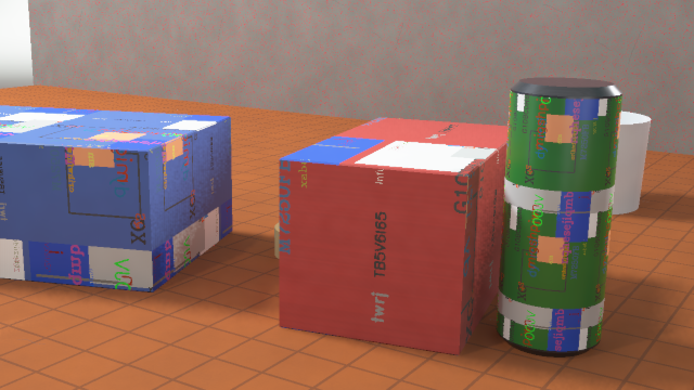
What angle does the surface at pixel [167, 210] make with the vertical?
0°
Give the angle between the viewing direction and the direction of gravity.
77°
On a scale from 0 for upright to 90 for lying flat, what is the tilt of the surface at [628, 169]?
2°
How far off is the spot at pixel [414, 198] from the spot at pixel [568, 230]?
74 mm
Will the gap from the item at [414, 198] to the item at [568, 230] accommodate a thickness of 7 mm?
Yes
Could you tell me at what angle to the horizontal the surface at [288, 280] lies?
90°
